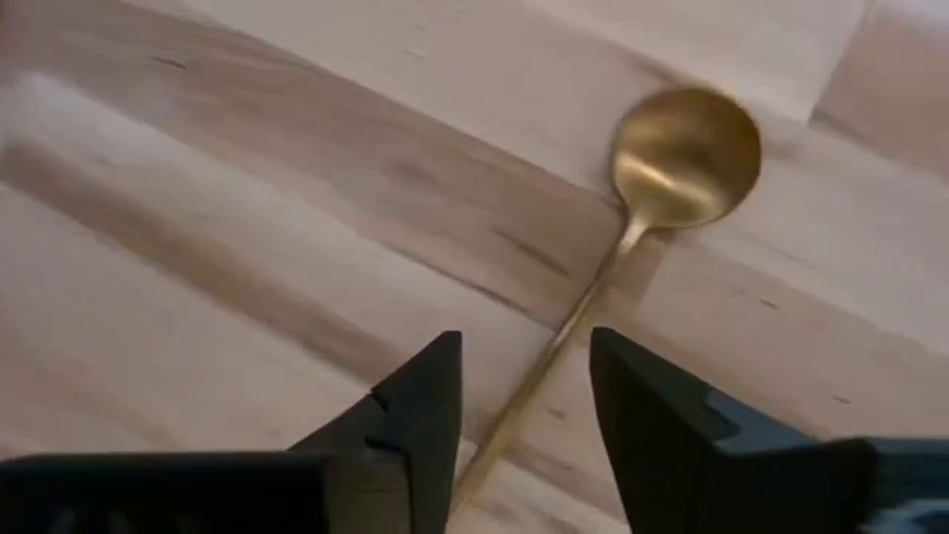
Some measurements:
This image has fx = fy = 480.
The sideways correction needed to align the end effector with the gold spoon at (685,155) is 4.4 centimetres to the right.
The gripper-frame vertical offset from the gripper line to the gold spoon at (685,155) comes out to 3.9 centimetres up.
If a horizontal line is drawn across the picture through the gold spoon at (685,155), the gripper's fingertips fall below it.
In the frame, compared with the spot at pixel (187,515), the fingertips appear higher.
